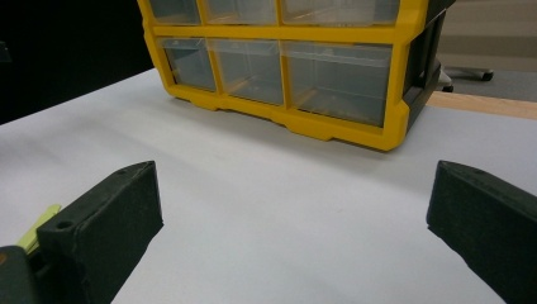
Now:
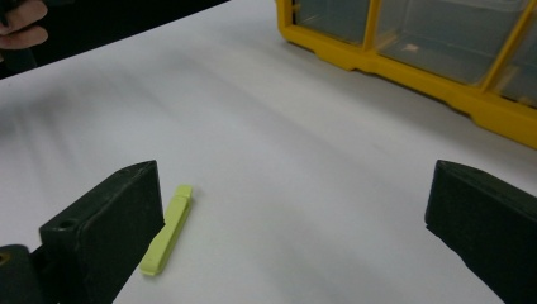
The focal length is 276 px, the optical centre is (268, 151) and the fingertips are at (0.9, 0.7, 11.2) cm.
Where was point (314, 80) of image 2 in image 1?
[186, 121]
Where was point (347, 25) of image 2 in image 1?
[206, 78]
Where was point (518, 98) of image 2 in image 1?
[310, 109]
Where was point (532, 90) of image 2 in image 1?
[323, 104]
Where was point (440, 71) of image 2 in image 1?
[265, 99]
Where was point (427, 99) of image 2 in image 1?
[264, 121]
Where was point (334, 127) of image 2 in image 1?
[191, 149]
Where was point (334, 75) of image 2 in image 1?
[204, 115]
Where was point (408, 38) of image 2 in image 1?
[255, 83]
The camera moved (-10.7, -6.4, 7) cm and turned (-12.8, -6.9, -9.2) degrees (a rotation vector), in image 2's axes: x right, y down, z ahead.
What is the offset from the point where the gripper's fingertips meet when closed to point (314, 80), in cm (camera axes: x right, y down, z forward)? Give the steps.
In image 1: (186, 121)
Lens distortion: small
Corrected for the turn = (186, 121) rotated by (12.8, 6.9, 9.2) degrees = (229, 47)
Disparity in x = 229 - 314 = -85 px
Pixels from centre = 229 - 268 = -39 px
Depth = (focal length * move right - pixels from centre * move ahead) / disparity = (276 * (-10.7) - (-39) * 7) / (-85) = (-2953.2 - (-273)) / (-85) = -2680.2 / (-85) = 31.5 cm
Right of the camera = (x - centre x) * depth / focal length = (314 - 268) * 31.5 / 276 = 5.2 cm
Down from the camera = (y - centre y) * depth / focal length = (80 - 151) * 31.5 / 276 = -8.1 cm
From the fingertips = (right, down, depth) - fingertips = (5.2, -8.1, 31.5) - (0.9, 0.7, 11.2) = (4.3, -8.8, 20.3) cm
Between the fingers? no
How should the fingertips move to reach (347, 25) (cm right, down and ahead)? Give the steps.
In image 1: (206, 78)
Lens distortion: small
Corrected for the turn = (206, 78) rotated by (12.8, 6.9, 9.2) degrees = (255, 2)
Disparity in x = 255 - 347 = -92 px
Pixels from centre = 255 - 268 = -13 px
Depth = (focal length * move right - pixels from centre * move ahead) / disparity = (276 * (-10.7) - (-13) * 7) / (-92) = (-2953.2 - (-91)) / (-92) = -2862.2 / (-92) = 31.1 cm
Right of the camera = (x - centre x) * depth / focal length = (347 - 268) * 31.1 / 276 = 8.9 cm
Down from the camera = (y - centre y) * depth / focal length = (25 - 151) * 31.1 / 276 = -14.2 cm
From the fingertips = (right, down, depth) - fingertips = (8.9, -14.2, 31.1) - (0.9, 0.7, 11.2) = (8.0, -14.9, 19.9) cm
Between the fingers? no
